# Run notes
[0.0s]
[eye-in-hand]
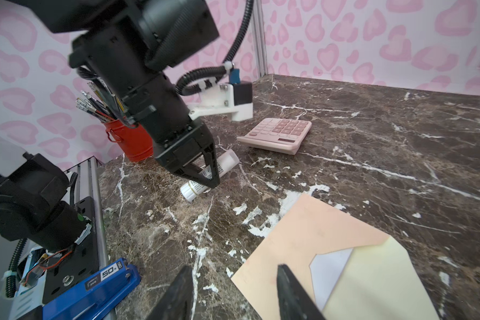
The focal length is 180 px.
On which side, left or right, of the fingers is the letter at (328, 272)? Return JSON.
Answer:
{"answer": "right"}
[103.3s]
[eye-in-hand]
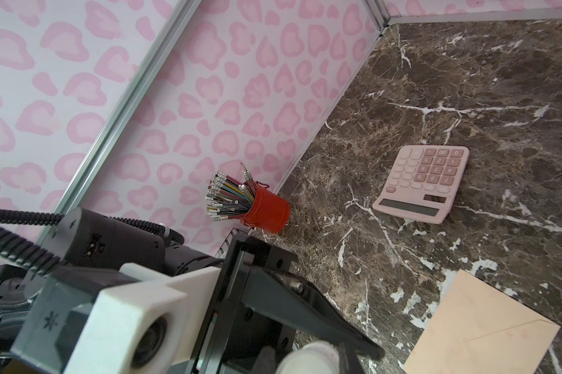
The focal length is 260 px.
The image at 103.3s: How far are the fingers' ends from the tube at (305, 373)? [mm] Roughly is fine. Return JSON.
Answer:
{"answer_mm": 11}
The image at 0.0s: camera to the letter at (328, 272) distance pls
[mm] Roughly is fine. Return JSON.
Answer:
{"answer_mm": 202}
